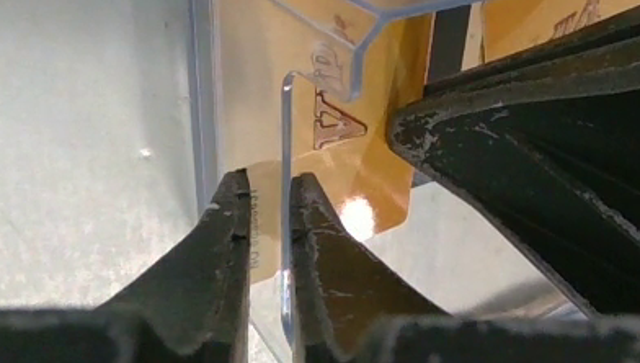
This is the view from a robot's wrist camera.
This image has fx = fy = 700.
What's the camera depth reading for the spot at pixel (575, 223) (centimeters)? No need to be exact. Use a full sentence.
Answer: Seen from the camera, the spot at pixel (575, 223) lies at a depth of 15 cm.
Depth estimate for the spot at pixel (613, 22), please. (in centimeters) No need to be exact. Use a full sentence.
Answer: The depth of the spot at pixel (613, 22) is 14 cm.
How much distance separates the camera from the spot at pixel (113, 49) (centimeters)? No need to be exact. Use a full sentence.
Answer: The distance between the camera and the spot at pixel (113, 49) comes out to 14 cm.
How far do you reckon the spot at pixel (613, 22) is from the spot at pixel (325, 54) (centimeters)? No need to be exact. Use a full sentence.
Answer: The segment joining the spot at pixel (613, 22) and the spot at pixel (325, 54) has a length of 6 cm.
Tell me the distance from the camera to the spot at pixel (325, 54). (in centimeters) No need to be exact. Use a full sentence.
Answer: From the lens, the spot at pixel (325, 54) is about 16 cm away.
